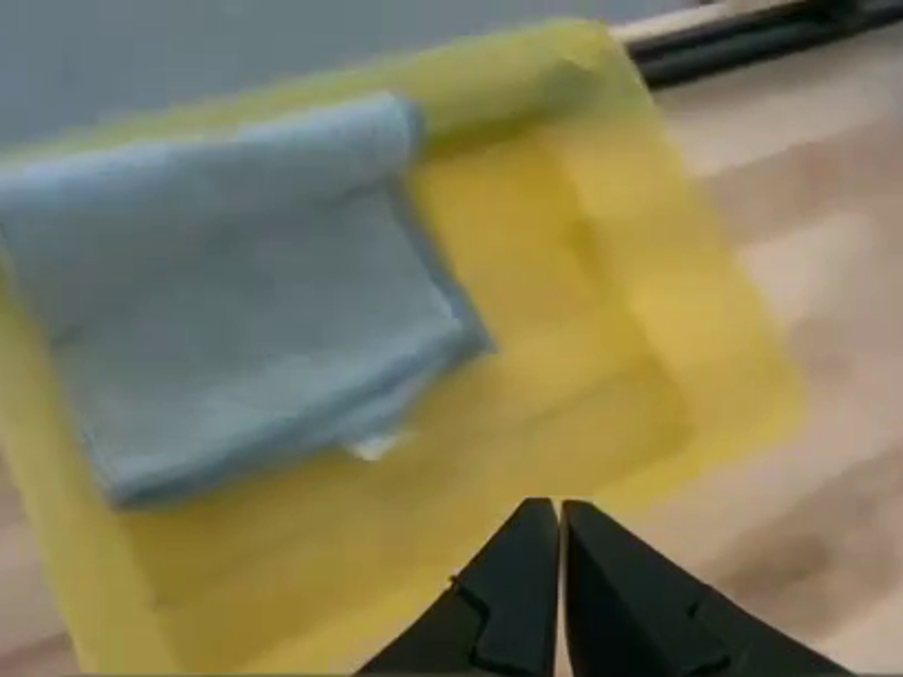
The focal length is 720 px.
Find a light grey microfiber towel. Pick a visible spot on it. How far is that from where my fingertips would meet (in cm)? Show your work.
Where the fingertips would meet: at (559, 531), depth ≈ 11.0 cm
Light grey microfiber towel: at (237, 290), depth ≈ 26.9 cm
Forward = object depth − fingertip depth = 26.9 − 11.0 = 15.9 cm
Right of the fingertips ≈ -10.6 cm
Down from the fingertips ≈ -6.2 cm
Distance = √(forward² + right² + down²) = √(15.9² + (-10.6)² + (-6.2)²) = 20.1 cm
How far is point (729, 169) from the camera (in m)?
0.37
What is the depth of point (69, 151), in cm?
23.4
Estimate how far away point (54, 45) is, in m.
1.20
